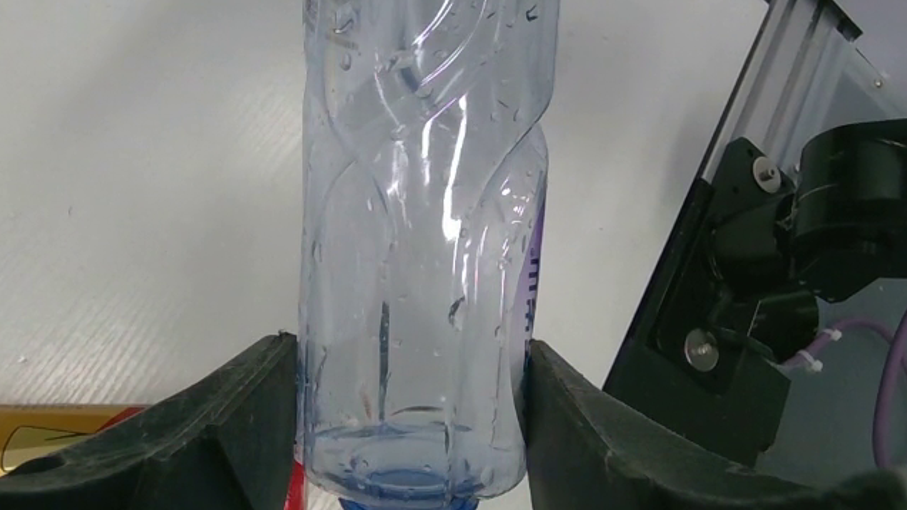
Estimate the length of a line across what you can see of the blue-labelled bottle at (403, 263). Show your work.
Physical span ≈ 4.7 cm
Opposite edges: (302, 262), (536, 266)
Span in the image = √((536 − 302)² + (266 − 262)²) = 234 px
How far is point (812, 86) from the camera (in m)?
0.544
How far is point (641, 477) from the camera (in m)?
0.068
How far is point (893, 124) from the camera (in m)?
0.336
